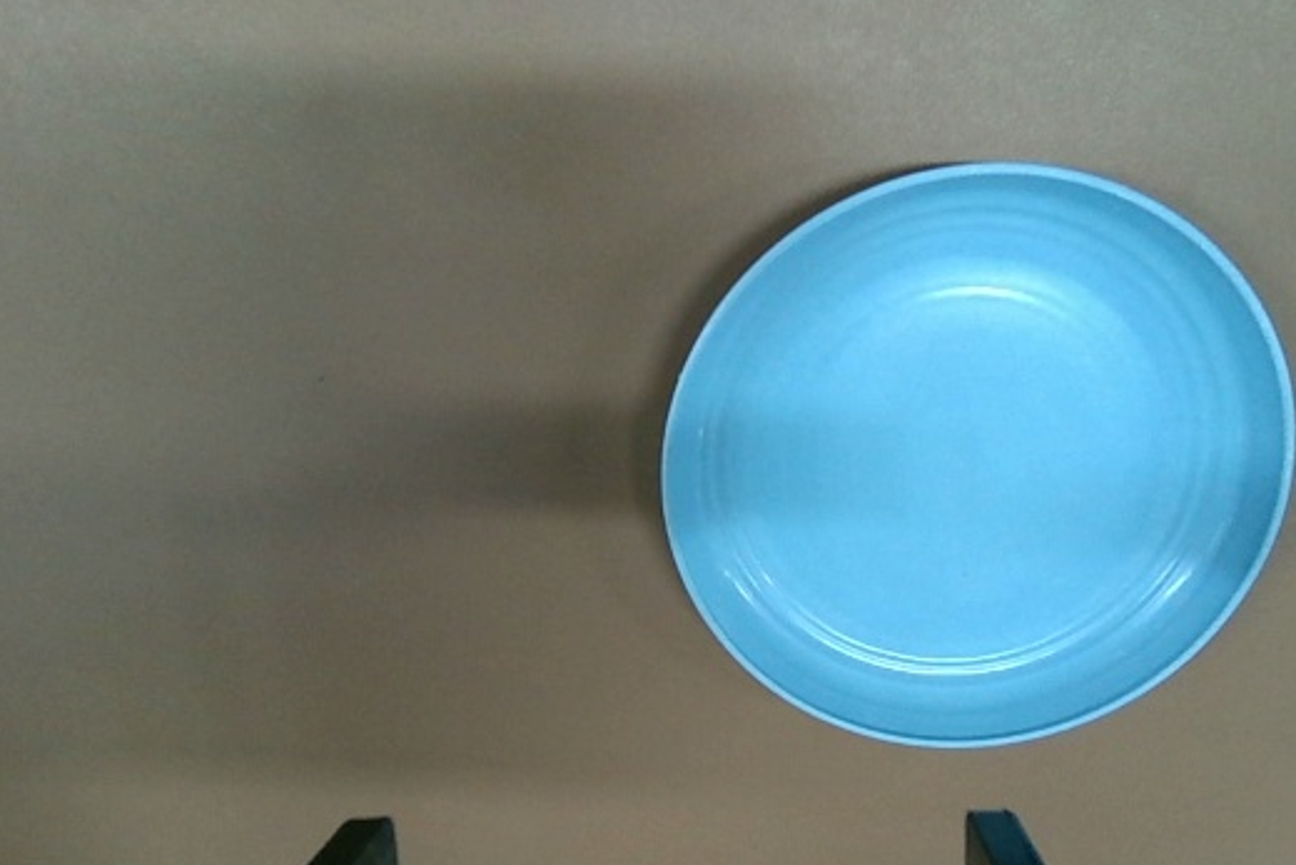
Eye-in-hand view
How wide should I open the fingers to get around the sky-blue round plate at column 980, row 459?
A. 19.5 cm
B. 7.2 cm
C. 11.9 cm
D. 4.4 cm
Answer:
A
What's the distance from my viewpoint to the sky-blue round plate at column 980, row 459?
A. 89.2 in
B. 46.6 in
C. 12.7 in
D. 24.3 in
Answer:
C
